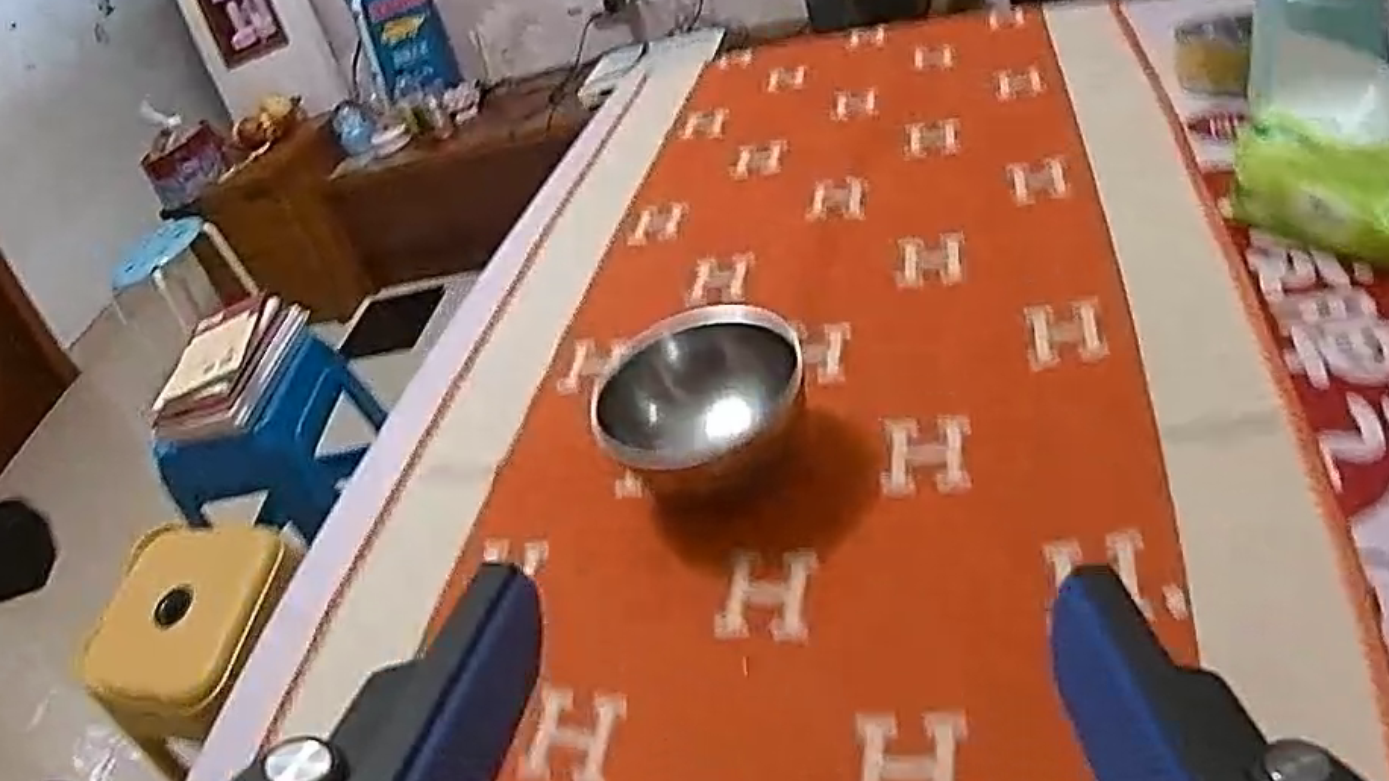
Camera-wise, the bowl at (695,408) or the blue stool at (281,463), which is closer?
It's the bowl.

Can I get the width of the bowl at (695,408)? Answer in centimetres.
About 10.9 cm.

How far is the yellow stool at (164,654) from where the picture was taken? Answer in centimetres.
Roughly 86.9 cm.

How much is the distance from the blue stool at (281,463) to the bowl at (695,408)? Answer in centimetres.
They're about 97.8 cm apart.

